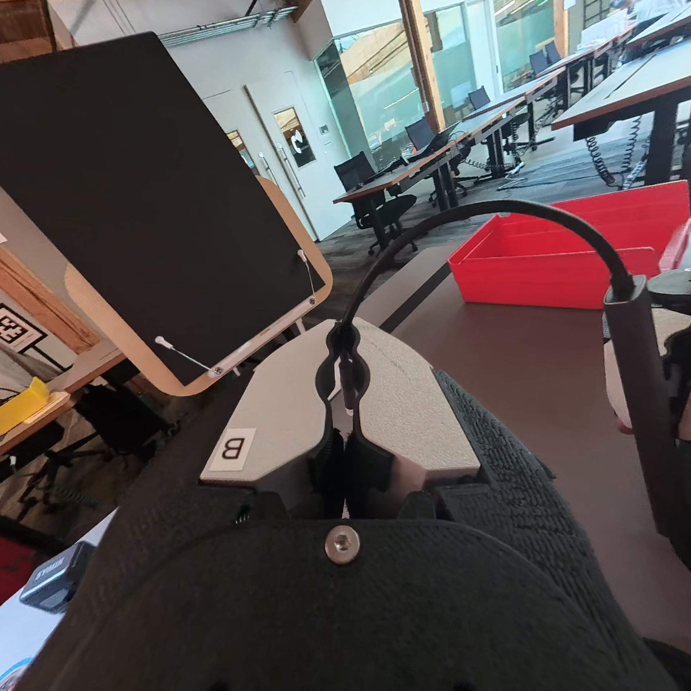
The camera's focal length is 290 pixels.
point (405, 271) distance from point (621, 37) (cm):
634.2
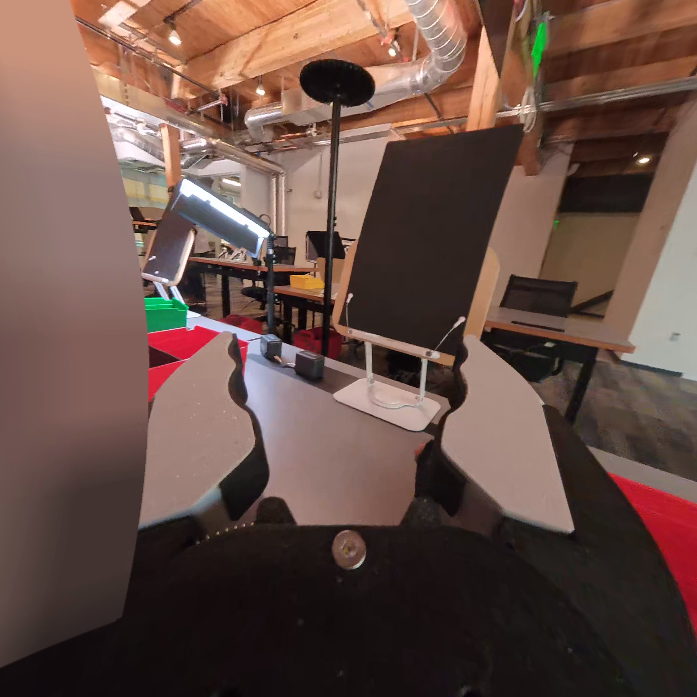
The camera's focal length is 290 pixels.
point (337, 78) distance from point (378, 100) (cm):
212.9
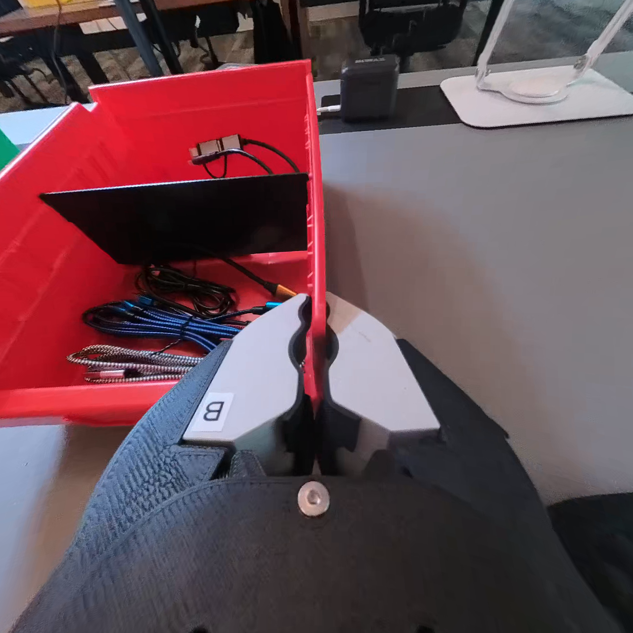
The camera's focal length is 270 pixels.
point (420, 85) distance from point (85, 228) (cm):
51.3
